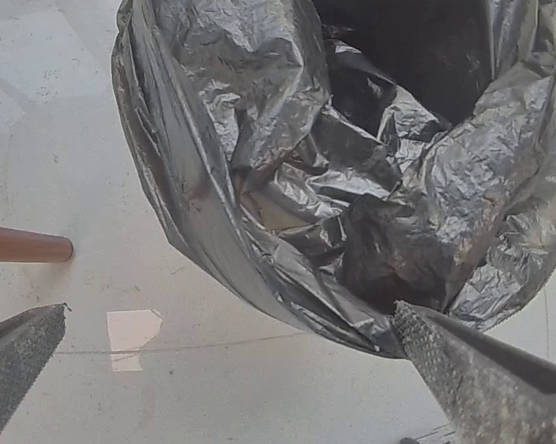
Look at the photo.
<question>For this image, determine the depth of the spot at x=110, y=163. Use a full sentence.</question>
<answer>From the viewpoint of this photo, the spot at x=110, y=163 is 35.8 centimeters away.</answer>
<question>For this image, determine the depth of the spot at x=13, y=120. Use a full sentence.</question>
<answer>From the viewpoint of this photo, the spot at x=13, y=120 is 33.6 centimeters away.</answer>
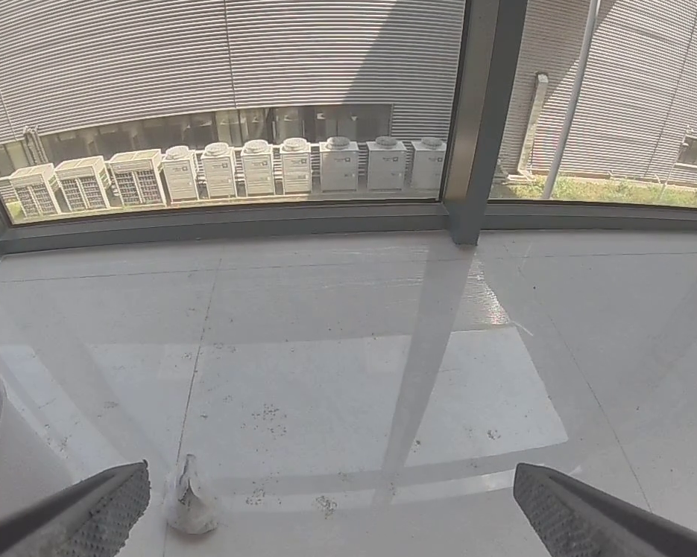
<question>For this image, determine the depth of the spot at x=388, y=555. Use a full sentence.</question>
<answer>From the viewpoint of this photo, the spot at x=388, y=555 is 49.3 centimeters away.</answer>
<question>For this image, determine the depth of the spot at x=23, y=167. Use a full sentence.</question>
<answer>From the viewpoint of this photo, the spot at x=23, y=167 is 90.7 centimeters away.</answer>
